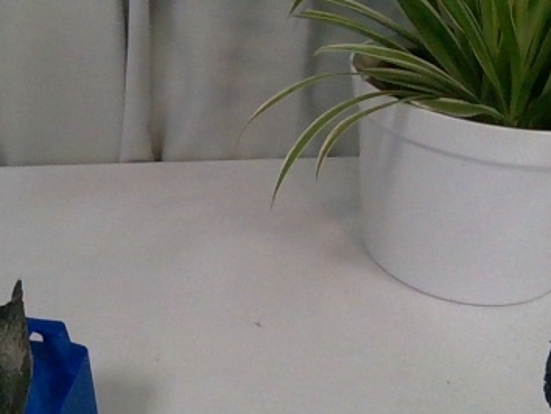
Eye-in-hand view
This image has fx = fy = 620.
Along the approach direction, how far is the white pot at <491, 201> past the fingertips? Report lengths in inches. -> 8.8 inches.
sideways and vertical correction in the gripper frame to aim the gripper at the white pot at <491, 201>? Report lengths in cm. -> Right by 13.9 centimetres, down by 10.3 centimetres.
